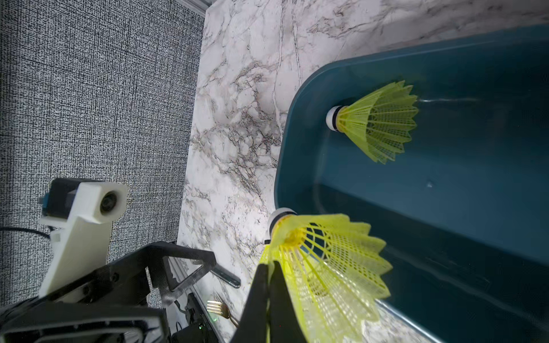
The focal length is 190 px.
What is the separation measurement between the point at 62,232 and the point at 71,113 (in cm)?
48.2

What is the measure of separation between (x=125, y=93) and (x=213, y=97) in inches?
10.05

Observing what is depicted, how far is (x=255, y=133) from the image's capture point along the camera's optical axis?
1.162 feet

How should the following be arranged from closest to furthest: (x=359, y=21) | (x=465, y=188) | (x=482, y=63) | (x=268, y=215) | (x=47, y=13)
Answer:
(x=482, y=63) < (x=465, y=188) < (x=359, y=21) < (x=268, y=215) < (x=47, y=13)

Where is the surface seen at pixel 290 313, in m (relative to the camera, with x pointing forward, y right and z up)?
(0.065, 0.008, -0.046)

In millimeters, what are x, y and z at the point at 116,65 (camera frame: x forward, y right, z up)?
(500, -394, 247)

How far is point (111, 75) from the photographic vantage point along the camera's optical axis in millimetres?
499

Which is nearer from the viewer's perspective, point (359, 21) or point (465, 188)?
point (465, 188)

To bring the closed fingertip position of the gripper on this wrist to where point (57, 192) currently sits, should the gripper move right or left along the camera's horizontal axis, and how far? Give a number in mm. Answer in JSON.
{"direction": "left", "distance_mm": 167}

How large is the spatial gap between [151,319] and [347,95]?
23.7 centimetres

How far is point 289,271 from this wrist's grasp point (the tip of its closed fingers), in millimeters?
25

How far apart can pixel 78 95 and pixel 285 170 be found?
1.857 feet

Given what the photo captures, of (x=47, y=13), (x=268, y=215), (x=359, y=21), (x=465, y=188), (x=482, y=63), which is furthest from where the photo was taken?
(x=47, y=13)

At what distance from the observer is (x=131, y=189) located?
0.579 m

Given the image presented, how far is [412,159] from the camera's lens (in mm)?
176

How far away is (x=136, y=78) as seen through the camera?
1.753ft

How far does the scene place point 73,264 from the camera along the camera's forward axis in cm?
15.1

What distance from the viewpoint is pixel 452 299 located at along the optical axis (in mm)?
140

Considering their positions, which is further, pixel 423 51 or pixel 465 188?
pixel 465 188

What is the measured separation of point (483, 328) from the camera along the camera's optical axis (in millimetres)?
122

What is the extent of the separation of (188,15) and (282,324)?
2.450ft

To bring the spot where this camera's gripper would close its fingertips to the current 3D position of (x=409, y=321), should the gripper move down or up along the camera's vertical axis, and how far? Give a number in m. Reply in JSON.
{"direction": "down", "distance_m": 0.042}

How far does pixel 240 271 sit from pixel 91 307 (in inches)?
10.95

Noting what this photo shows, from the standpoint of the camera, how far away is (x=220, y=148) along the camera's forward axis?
44.8 centimetres

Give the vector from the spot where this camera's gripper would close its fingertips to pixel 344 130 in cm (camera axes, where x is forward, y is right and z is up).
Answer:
(9.9, 7.8, 8.5)

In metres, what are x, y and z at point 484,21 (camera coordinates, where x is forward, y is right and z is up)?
(0.150, 0.170, 0.106)

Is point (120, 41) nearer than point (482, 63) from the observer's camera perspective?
No
